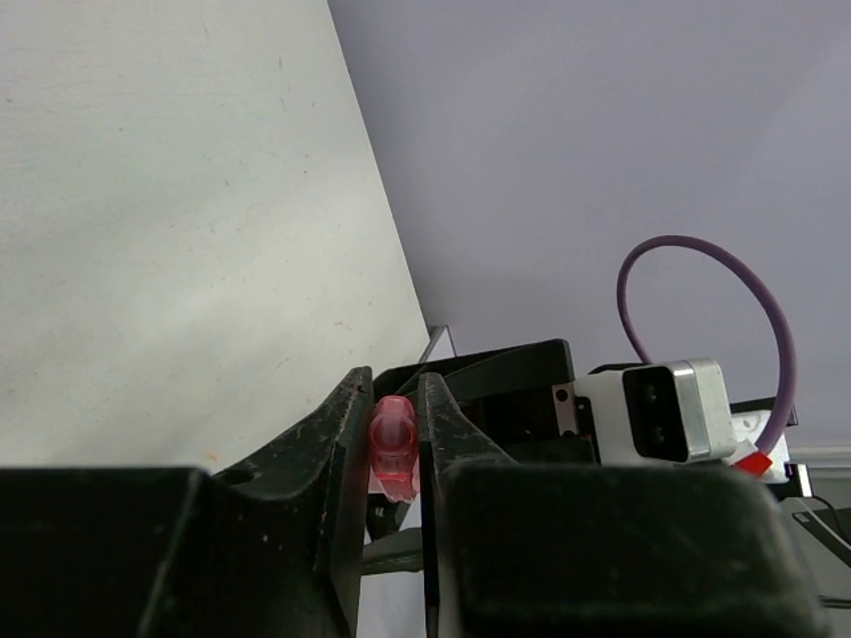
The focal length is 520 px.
Measured at the fingertips, my distance to the pink highlighter @ 394,444 is 0.024 m.
